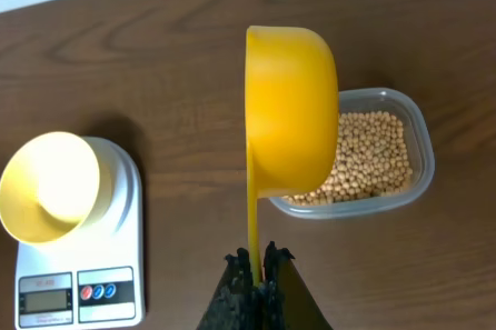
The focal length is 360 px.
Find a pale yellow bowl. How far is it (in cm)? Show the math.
Location: (56, 179)
Endpoints: (0, 216), (100, 160)
Apparent span = √((100 - 0)² + (216 - 160)²) = 115 px
Physical span ≈ 12.1 cm
Distance = focal length × physical span / apparent span = 360 × 12.1 / 115 = 37.9 cm
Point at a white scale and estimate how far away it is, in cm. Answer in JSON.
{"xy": [78, 278], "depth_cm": 40.1}
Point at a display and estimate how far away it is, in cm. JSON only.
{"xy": [46, 300], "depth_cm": 40.2}
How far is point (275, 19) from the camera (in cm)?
48.8
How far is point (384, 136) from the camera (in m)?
0.37
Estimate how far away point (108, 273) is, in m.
0.40
